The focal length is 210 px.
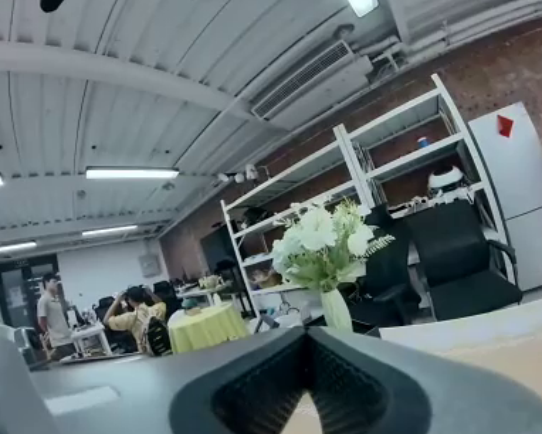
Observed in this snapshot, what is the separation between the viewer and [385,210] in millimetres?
1406

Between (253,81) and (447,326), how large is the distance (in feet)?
8.132

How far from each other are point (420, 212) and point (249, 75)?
2.147m

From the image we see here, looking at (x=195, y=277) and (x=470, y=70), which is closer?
(x=470, y=70)

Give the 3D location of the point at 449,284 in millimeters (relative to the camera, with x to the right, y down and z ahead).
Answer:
(1168, 456, 1087)

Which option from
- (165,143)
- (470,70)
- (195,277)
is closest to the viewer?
(470,70)

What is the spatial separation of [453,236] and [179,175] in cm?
404.7

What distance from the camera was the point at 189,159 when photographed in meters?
3.452

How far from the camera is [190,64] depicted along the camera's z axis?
5.761 feet

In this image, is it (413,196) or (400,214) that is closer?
(400,214)

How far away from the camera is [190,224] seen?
200.45 inches

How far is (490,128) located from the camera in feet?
3.478

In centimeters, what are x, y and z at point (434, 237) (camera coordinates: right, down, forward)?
(109.0, 13.7, 117.5)

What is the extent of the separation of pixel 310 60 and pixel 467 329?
2.549m

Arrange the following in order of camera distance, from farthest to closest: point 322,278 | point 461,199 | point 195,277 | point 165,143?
point 195,277, point 165,143, point 461,199, point 322,278

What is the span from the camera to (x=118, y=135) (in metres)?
2.319

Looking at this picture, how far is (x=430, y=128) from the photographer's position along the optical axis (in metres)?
1.798

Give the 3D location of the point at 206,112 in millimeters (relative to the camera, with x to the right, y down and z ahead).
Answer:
(-822, -1277, 2514)

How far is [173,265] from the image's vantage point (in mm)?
5886

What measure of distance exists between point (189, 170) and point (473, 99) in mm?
4292

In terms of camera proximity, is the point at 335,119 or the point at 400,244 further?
the point at 335,119

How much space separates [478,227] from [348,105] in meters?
2.086

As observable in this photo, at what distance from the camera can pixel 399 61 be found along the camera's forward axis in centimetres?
174.8
